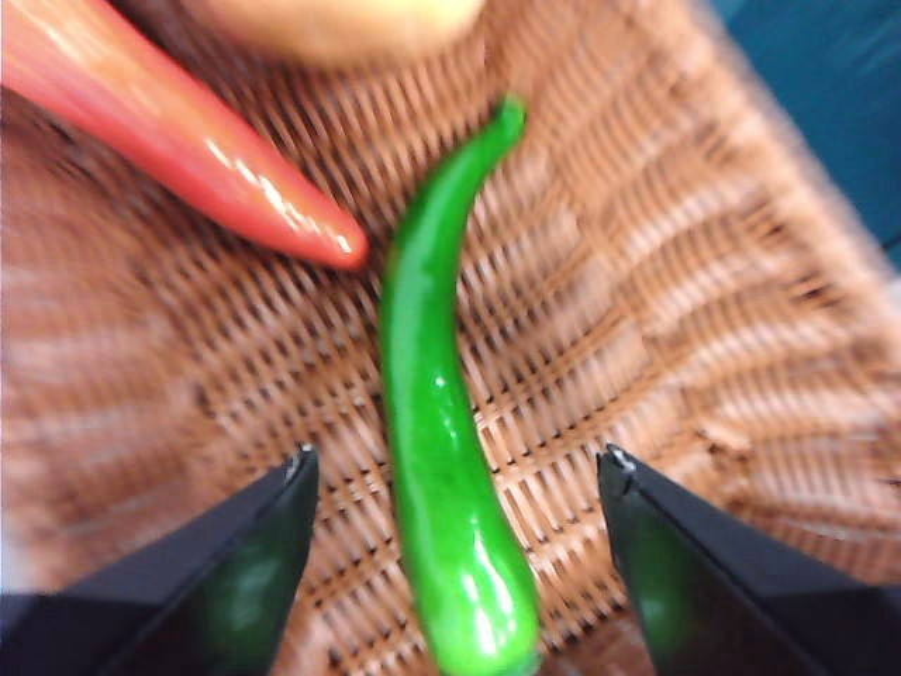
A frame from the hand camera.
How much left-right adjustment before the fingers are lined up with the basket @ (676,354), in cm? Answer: Right 6.4 cm
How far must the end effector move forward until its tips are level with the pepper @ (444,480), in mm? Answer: Around 35 mm
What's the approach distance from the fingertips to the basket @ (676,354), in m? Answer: Around 0.074 m
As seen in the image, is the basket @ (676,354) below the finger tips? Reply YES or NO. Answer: NO
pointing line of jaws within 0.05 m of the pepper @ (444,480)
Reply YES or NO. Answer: YES
